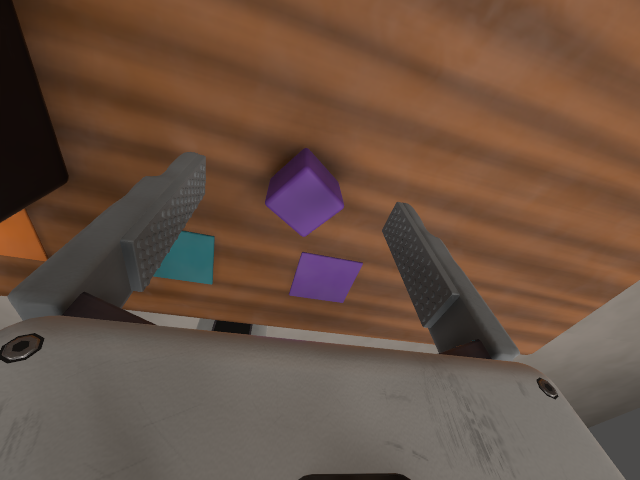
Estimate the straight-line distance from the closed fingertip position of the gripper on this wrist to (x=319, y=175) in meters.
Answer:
0.069

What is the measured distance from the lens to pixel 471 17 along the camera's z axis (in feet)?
0.604

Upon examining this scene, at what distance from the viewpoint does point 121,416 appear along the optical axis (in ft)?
0.107

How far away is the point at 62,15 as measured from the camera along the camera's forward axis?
172 mm

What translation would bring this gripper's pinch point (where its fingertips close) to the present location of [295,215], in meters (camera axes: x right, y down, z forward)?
(-0.012, 0.003, 0.075)

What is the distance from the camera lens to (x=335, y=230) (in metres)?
0.293

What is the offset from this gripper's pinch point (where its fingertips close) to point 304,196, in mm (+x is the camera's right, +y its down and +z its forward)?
(-4, -12, 64)

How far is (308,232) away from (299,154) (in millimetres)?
70

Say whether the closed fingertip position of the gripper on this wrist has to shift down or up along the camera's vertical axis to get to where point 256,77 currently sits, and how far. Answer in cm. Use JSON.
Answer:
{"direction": "up", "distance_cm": 10.3}

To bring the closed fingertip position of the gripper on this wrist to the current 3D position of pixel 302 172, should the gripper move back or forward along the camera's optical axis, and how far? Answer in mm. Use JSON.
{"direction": "forward", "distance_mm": 53}

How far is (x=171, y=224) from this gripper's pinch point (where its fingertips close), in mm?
69

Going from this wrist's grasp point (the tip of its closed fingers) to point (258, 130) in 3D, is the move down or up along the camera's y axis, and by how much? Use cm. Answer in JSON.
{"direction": "up", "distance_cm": 7.2}

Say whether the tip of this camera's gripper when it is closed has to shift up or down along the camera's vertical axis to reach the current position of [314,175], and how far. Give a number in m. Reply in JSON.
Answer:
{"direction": "up", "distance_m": 0.026}

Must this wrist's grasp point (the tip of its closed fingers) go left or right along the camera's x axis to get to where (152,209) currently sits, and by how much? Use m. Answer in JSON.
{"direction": "left", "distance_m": 0.047}

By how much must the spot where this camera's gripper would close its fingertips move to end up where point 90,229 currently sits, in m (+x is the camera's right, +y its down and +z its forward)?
(-0.054, 0.021, -0.074)

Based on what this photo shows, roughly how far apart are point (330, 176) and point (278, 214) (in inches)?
2.43

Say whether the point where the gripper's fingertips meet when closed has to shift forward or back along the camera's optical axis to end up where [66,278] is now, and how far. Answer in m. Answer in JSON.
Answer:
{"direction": "back", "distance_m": 0.087}

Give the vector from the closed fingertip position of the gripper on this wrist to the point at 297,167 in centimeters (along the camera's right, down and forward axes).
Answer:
(-0.9, -3.5, 6.3)

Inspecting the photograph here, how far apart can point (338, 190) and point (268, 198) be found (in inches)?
2.49

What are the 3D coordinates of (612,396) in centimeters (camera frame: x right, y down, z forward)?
(333.8, 178.6, 291.9)
